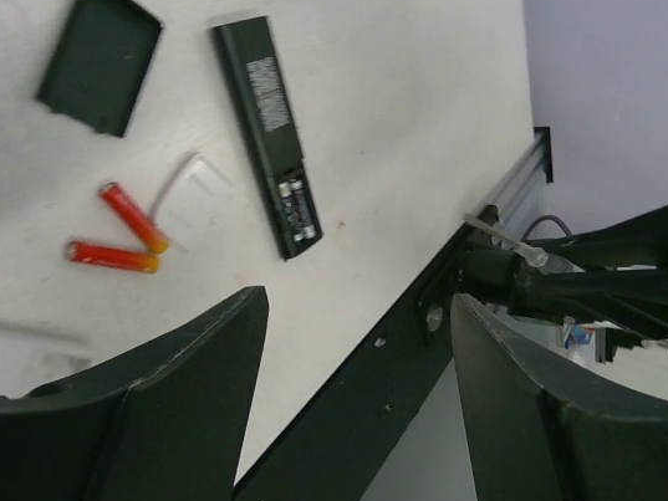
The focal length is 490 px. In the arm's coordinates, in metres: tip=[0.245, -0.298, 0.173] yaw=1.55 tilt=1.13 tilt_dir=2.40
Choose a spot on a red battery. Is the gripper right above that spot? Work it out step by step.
Red battery: at (111, 193)
Spot straight below the gripper: (115, 253)
Gap right in the image: about -0.001 m
Gap up in the image: about 0.030 m
Image right, in the arm's axes = (cos(yaw), sin(yaw)) = (cos(1.55), sin(1.55)) = (0.021, 1.000)
Image up, in the arm's axes = (-sin(yaw), cos(yaw)) = (-1.000, 0.021)
Move = gap right * image right + gap up * image up = -0.001 * (0.021, 1.000) + 0.030 * (-1.000, 0.021) = (-0.030, 0.000) m
Goal = tip + move = (0.245, -0.298) + (-0.030, 0.000) = (0.215, -0.298) m
Distance to move = sqrt((-0.030)^2 + 0.000^2) = 0.030 m
Lined up (within 0.02 m)? 0.030 >= 0.02, so no
